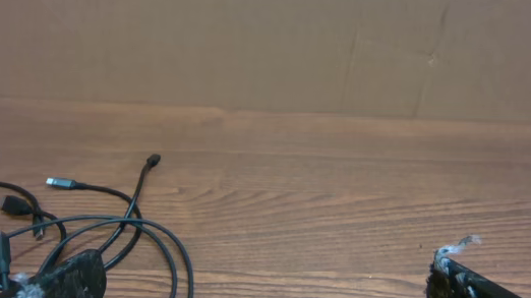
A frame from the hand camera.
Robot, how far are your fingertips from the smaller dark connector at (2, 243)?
~26.3 cm
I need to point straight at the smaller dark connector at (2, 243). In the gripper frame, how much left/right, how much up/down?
20.8 cm to the left, 10.2 cm down
